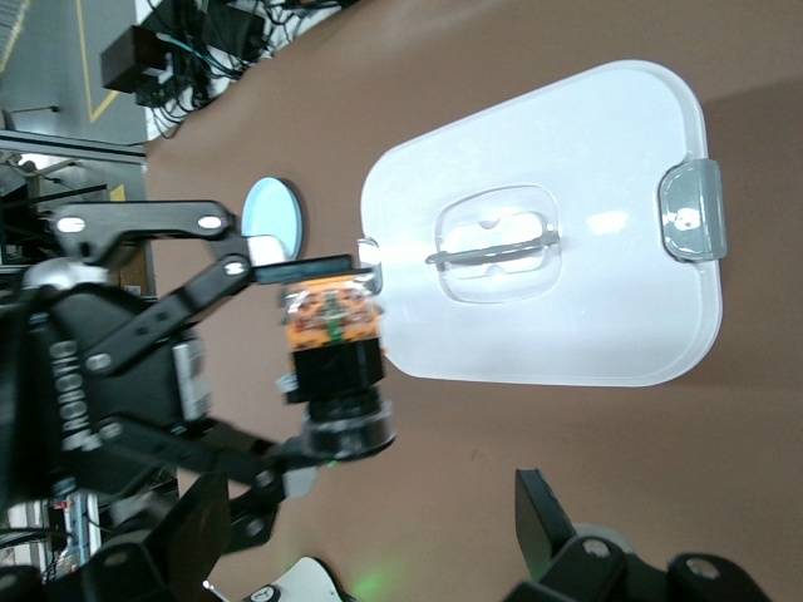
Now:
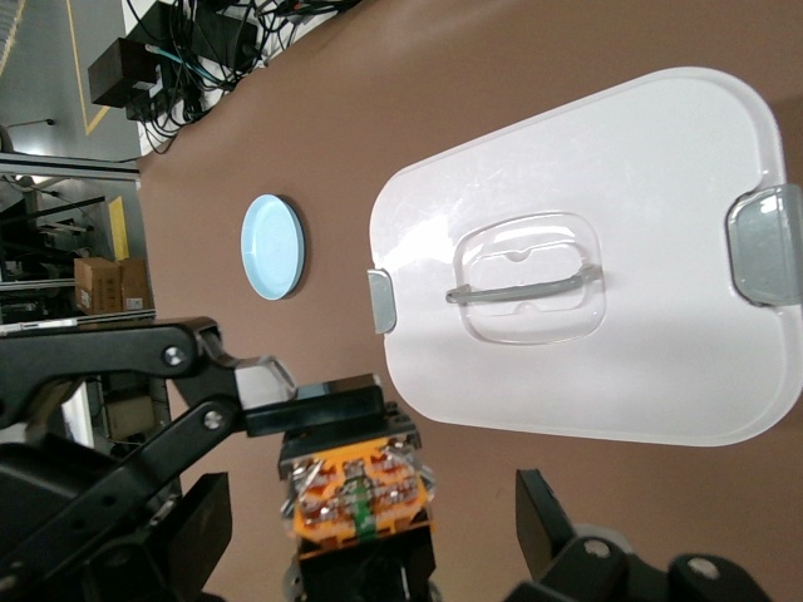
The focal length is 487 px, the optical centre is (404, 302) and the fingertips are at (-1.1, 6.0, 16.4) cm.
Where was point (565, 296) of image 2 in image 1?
[527, 258]
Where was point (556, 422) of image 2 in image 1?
[516, 369]
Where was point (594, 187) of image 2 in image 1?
[553, 163]
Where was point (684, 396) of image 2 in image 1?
[622, 343]
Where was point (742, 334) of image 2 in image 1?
[668, 286]
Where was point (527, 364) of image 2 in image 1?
[494, 320]
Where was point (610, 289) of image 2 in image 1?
[565, 251]
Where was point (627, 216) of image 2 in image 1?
[580, 187]
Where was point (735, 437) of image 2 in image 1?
[663, 375]
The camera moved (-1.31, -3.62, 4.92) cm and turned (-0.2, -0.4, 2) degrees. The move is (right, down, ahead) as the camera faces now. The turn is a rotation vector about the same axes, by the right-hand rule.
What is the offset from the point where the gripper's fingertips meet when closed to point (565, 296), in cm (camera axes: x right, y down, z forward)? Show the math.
Same point in image 1: (527, 258)
Lens distortion: small
Corrected for the turn = (527, 258) rotated by (0.2, 0.4, -2) degrees = (529, 252)
Parallax in y = 252 - 296 = -44 px
Pixels from centre = 252 - 302 = -50 px
Depth = (focal length * move down - pixels from centre * move ahead) / parallax = (487 * (-3.62) - (-50) * 4.92) / (-44) = (-1762.94 - (-246)) / (-44) = -1516.94 / (-44) = 34.5 cm
Right of the camera = (x - centre x) * depth / focal length = (565 - 404) * 34.5 / 487 = 11.4 cm
Down from the camera = (y - centre y) * depth / focal length = (296 - 302) * 34.5 / 487 = -0.4 cm
Offset = (right, down, depth) - fingertips = (11.4, -0.4, 34.5) - (-1.1, 6.0, 16.4) = (12.5, -6.4, 18.1) cm
Between the fingers? no
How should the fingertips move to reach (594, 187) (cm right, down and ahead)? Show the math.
Same point in image 1: (553, 163)
Lens distortion: small
Corrected for the turn = (553, 163) rotated by (0.2, 0.4, -2) degrees = (552, 156)
Parallax in x = 552 - 594 = -42 px
Pixels from centre = 552 - 404 = 148 px
Depth = (focal length * move right - pixels from centre * move ahead) / parallax = (487 * (-1.31) - 148 * 4.92) / (-42) = (-637.97 - 728.16) / (-42) = -1366.13 / (-42) = 32.5 cm
Right of the camera = (x - centre x) * depth / focal length = (594 - 404) * 32.5 / 487 = 12.7 cm
Down from the camera = (y - centre y) * depth / focal length = (187 - 302) * 32.5 / 487 = -7.7 cm
Offset = (right, down, depth) - fingertips = (12.7, -7.7, 32.5) - (-1.1, 6.0, 16.4) = (13.8, -13.7, 16.1) cm
Between the fingers? no
